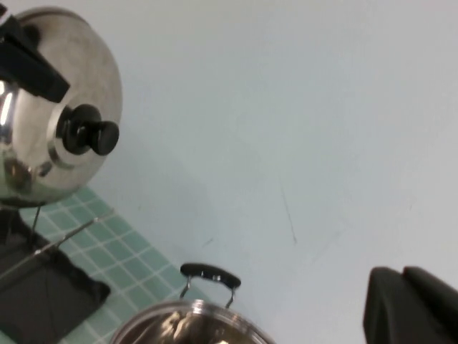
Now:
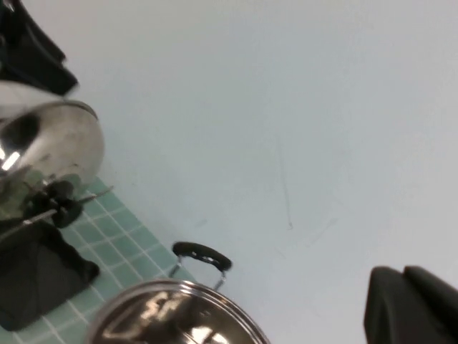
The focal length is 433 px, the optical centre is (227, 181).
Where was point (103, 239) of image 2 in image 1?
[114, 262]
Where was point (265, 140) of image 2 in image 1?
[267, 158]
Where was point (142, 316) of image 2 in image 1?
[158, 336]
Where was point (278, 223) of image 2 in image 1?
[284, 238]
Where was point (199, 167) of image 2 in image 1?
[204, 187]
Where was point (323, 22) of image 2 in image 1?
[315, 44]
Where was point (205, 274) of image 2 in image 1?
[215, 292]
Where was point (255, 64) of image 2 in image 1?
[252, 86]
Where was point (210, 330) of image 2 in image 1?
out of view
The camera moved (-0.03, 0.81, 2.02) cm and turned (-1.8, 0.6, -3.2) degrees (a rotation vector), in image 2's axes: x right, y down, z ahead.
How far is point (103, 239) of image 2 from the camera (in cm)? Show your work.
Same point in image 1: (114, 262)
Lens distortion: small
Without the rotation = (114, 262) rotated by (1.8, -0.6, 3.2) degrees = (106, 242)
Parallax in x = 106 − 103 = 3 px, too small to triangulate
Depth ≈ 67.8 cm
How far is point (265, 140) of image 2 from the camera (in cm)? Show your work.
Same point in image 1: (267, 158)
Lens distortion: small
Without the rotation = (267, 158) rotated by (1.8, -0.6, 3.2) degrees = (264, 147)
Parallax in y = 147 − 140 = 7 px, too small to triangulate
Depth ≈ 60.4 cm
